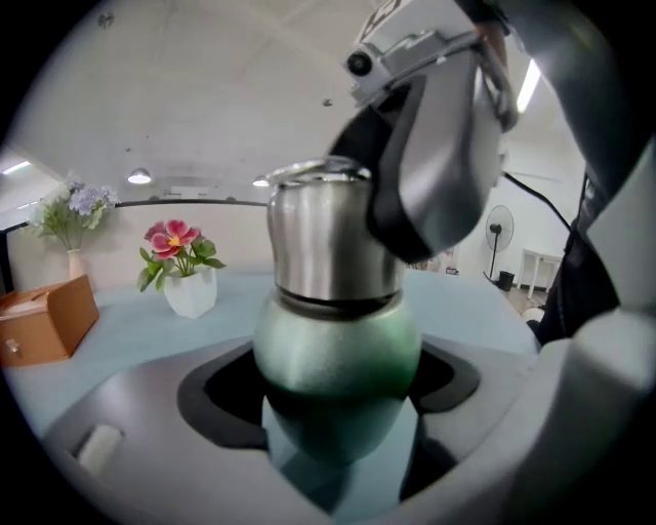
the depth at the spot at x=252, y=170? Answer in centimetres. 433.8
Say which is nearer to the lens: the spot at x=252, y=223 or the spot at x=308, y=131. spot at x=252, y=223
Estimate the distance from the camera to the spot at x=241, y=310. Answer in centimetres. 23.3
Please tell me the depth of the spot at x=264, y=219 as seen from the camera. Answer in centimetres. 67.3
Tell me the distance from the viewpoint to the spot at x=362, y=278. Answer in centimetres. 6.1
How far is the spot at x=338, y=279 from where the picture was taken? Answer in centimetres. 6.1
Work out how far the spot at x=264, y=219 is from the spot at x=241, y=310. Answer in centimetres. 54.0
